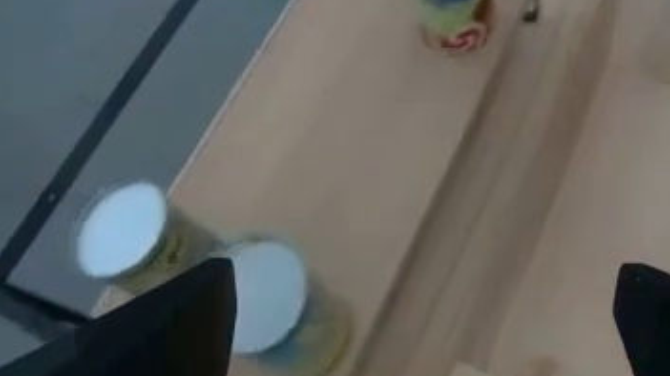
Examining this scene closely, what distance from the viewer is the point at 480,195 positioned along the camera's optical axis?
18.95 inches

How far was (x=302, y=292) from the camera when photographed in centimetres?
33.4

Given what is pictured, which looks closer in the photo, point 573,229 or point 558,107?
point 573,229

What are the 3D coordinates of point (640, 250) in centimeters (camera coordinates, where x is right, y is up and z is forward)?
(22.0, -4.5, 42.9)

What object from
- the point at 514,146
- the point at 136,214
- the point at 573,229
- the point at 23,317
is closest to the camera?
the point at 23,317

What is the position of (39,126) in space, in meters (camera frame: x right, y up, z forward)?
(-0.875, 0.182, 1.906)

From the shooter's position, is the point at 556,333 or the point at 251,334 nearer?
the point at 251,334

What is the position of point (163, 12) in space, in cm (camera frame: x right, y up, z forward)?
(-53.5, 55.2, 198.7)

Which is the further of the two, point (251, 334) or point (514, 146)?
point (514, 146)

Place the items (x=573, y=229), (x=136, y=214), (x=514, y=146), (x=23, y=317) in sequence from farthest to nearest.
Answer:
(x=514, y=146) > (x=573, y=229) > (x=136, y=214) > (x=23, y=317)

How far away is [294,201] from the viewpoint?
0.473 meters

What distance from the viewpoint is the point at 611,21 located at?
51.8 cm

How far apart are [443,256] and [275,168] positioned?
0.147 metres

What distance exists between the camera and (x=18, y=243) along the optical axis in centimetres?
172.6

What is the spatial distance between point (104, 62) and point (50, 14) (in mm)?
350

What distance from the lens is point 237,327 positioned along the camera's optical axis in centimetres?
33.7

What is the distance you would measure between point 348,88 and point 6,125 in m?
1.757

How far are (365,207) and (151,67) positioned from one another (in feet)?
5.196

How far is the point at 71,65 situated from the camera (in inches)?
78.16

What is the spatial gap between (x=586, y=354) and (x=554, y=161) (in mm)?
151

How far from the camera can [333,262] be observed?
44.3cm

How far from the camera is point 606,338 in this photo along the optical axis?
0.410 metres
